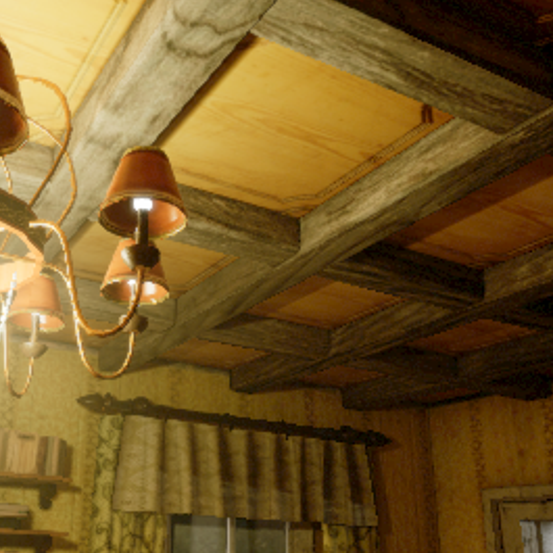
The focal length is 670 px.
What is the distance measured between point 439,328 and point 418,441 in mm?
2017

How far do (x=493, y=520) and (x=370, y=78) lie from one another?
3.53m

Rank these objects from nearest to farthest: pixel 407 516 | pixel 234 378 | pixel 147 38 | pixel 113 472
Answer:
pixel 147 38 → pixel 113 472 → pixel 234 378 → pixel 407 516

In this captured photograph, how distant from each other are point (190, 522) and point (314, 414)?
1102 millimetres

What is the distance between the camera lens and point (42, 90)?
1590 millimetres

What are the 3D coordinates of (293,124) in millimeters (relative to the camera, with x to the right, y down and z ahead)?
(24, -379, 1798)

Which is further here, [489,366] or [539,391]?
[539,391]

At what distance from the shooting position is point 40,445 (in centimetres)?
294

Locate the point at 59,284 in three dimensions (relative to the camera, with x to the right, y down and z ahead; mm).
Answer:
(-880, 37, 2587)

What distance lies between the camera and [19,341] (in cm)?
329

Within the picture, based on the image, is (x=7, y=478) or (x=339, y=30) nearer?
(x=339, y=30)

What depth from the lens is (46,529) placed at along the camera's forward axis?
3049mm

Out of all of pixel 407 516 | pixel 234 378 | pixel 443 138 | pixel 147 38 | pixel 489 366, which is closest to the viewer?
pixel 147 38

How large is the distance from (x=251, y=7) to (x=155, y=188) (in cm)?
39

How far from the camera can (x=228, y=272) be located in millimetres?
2576

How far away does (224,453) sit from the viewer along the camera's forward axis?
3566mm

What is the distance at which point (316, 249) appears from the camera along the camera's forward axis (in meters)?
2.20

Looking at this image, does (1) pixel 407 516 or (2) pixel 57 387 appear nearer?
(2) pixel 57 387

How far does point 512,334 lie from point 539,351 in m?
0.14

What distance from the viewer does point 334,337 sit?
3.33 metres

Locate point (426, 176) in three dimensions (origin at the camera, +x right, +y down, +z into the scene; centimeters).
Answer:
(36, -24, 186)

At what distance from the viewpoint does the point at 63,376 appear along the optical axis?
3371mm

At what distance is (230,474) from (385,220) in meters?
2.00
